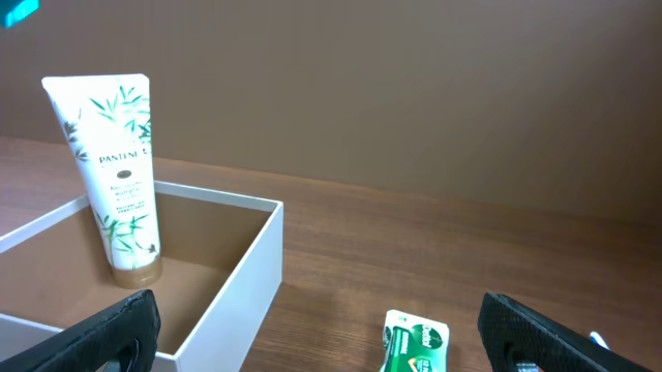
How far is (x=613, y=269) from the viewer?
0.450m

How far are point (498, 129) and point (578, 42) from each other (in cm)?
15.9

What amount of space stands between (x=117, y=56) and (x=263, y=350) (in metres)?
0.591

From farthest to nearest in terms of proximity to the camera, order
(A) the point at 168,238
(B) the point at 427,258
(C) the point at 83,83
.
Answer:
(B) the point at 427,258 → (A) the point at 168,238 → (C) the point at 83,83

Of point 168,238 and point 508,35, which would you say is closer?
point 168,238

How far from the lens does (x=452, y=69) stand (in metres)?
0.528

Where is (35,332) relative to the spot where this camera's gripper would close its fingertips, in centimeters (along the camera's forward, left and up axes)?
(9.7, 16.8, -5.0)

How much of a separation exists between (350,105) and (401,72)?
100 millimetres

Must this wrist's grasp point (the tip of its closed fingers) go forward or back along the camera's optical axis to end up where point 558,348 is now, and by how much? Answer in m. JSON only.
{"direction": "back", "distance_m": 0.029}

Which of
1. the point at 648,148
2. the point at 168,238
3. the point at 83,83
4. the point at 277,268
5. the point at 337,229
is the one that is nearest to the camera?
the point at 83,83

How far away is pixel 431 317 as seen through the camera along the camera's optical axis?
1.140 feet

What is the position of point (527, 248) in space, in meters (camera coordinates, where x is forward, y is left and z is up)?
(0.482, -0.288, -0.092)

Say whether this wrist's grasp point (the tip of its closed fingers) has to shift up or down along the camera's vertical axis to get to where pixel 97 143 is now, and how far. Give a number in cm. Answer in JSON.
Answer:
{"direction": "up", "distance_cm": 7.1}

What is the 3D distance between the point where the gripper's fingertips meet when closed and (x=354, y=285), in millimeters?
300

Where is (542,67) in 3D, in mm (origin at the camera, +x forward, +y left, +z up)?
(506, -327, 179)

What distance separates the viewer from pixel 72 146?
28.3cm

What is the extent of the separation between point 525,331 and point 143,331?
0.093 meters

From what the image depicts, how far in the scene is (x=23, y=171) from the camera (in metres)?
0.580

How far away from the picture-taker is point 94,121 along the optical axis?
0.914 feet

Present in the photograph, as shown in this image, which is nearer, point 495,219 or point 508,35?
point 508,35

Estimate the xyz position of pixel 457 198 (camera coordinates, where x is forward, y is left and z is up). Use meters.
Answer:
(0.615, -0.239, -0.026)

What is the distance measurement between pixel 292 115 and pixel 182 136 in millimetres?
229

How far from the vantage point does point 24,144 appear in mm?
694

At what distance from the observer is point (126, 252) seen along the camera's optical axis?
1.083ft

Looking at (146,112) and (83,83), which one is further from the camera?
(146,112)

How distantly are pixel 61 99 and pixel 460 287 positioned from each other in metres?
0.433

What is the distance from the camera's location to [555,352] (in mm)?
66
